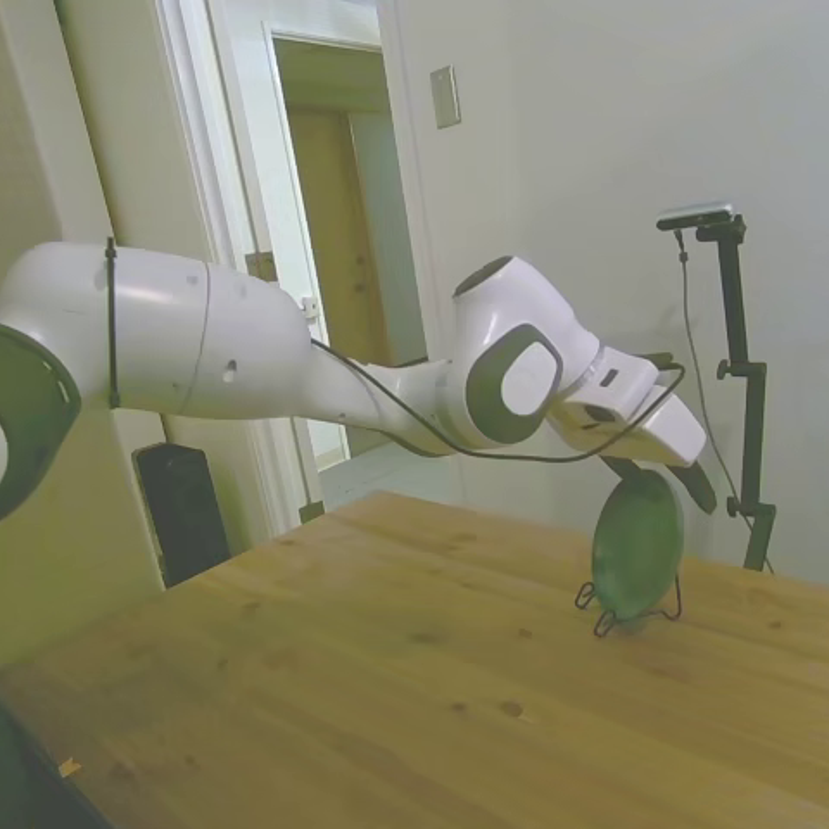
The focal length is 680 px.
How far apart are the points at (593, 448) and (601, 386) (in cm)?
13.8
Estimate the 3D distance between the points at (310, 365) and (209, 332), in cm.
8.8
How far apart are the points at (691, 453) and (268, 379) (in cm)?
38.4
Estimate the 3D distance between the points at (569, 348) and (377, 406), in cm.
18.9
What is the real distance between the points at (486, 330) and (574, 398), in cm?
11.6
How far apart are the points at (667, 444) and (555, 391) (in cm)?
11.8
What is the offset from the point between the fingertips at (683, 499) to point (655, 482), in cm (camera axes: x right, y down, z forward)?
-2.3, -1.6, 3.2
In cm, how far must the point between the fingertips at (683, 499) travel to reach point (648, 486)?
4.4
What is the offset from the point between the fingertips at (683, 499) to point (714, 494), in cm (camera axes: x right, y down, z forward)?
1.8, -1.1, -4.7
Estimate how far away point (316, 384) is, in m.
0.585
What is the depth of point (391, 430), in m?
0.662
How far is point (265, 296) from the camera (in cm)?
46.9
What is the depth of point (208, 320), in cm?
44.8
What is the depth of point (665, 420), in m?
0.619
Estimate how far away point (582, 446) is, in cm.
77.5
